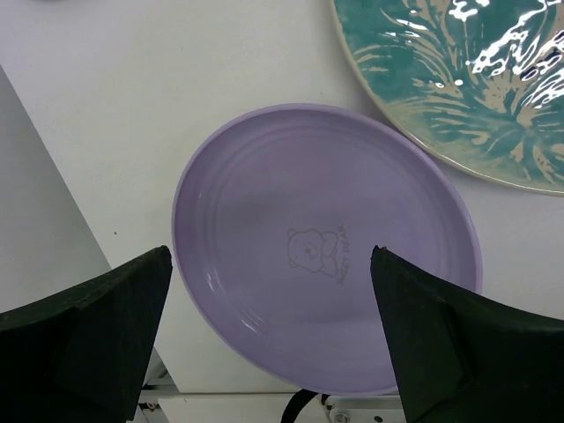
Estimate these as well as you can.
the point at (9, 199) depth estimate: 13.0 inches.
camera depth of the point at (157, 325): 5.3 inches.
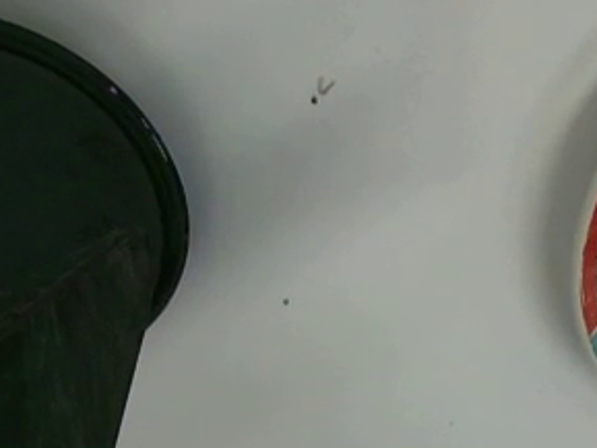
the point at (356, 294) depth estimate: 13.0 inches.
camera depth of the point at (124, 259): 5.6 inches.
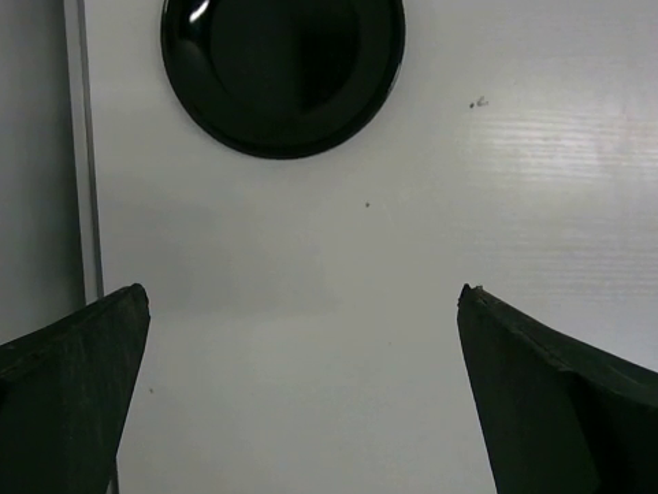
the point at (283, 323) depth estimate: 14.7 inches.
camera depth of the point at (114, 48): 13.6 inches.
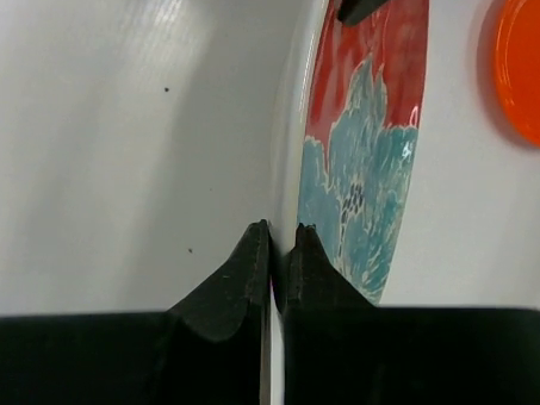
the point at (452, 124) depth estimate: 13.2 inches.
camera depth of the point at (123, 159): 11.0 inches.
